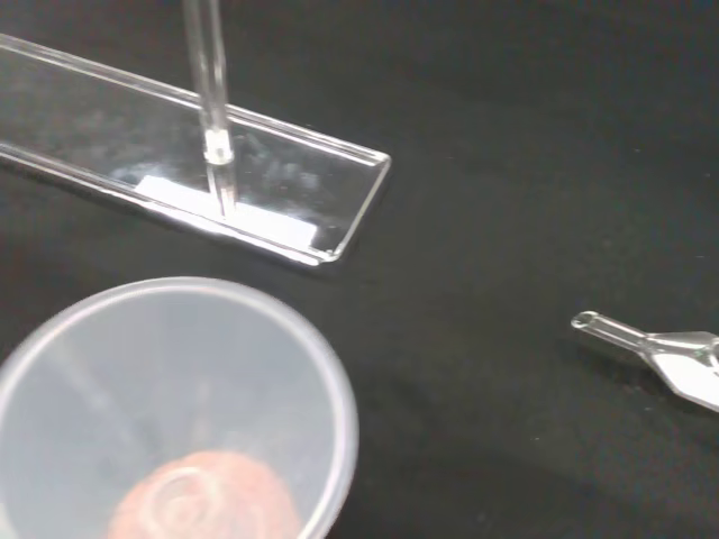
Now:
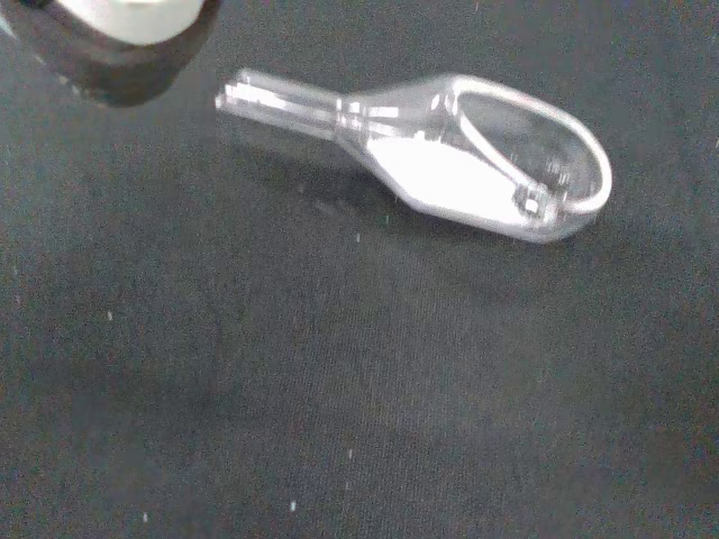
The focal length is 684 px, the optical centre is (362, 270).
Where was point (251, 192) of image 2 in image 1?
[590, 375]
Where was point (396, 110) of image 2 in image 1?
[673, 343]
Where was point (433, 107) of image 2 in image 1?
[698, 352]
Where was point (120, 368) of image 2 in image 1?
[547, 464]
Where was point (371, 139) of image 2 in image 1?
[657, 354]
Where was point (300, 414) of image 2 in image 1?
[631, 499]
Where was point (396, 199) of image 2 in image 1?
[665, 388]
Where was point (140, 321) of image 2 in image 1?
[550, 441]
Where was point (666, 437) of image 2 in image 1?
out of view
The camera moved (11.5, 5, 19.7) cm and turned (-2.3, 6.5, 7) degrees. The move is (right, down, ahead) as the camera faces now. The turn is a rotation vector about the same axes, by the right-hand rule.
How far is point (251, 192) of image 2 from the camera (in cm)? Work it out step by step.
Match in image 1: (590, 375)
Lens distortion: small
With the camera's turn undone = (590, 375) rotated by (2.3, -6.5, -7) degrees = (515, 321)
Disparity in x = 515 - 251 = 264 px
Pixels from centre = 515 - 362 = 153 px
Depth = (focal length * move right - pixels from centre * move ahead) / disparity = (684 * 11.5 - 153 * 19.7) / 264 = (7866 - 3014.1) / 264 = 4851.9 / 264 = 18.4 cm
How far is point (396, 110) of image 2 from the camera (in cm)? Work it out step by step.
Match in image 1: (673, 343)
Lens distortion: small
With the camera's turn undone = (673, 343) rotated by (2.3, -6.5, -7) degrees = (588, 281)
Disparity in x = 588 - 396 = 192 px
Pixels from centre = 588 - 362 = 226 px
Depth = (focal length * move right - pixels from centre * move ahead) / disparity = (684 * 11.5 - 226 * 19.7) / 192 = (7866 - 4452.2) / 192 = 3413.8 / 192 = 17.8 cm
